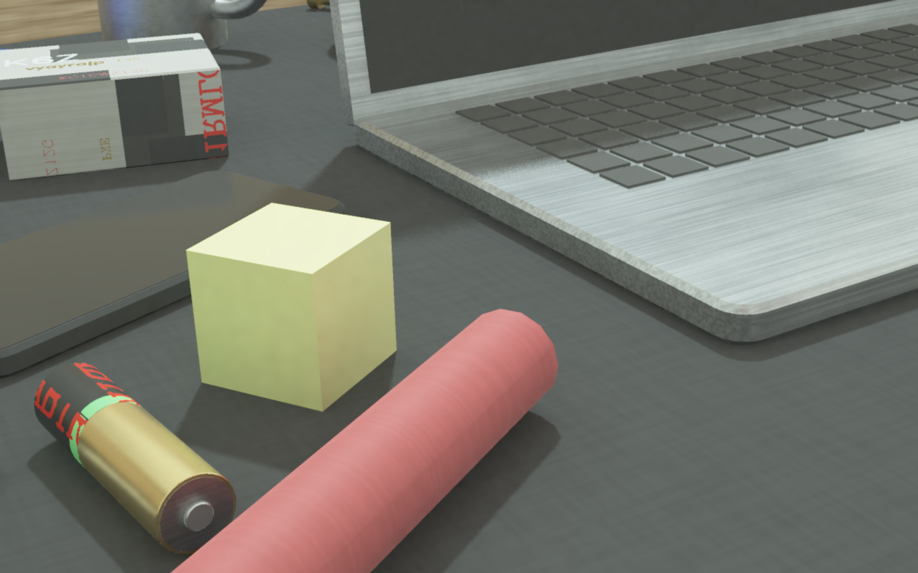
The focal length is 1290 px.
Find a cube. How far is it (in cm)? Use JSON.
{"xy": [293, 304], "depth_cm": 31.1}
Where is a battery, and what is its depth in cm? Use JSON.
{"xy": [135, 458], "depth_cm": 26.9}
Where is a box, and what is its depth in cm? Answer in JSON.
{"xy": [110, 106], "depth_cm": 48.9}
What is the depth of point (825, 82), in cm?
54.6
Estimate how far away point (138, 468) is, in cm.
26.6
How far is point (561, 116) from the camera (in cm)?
50.5
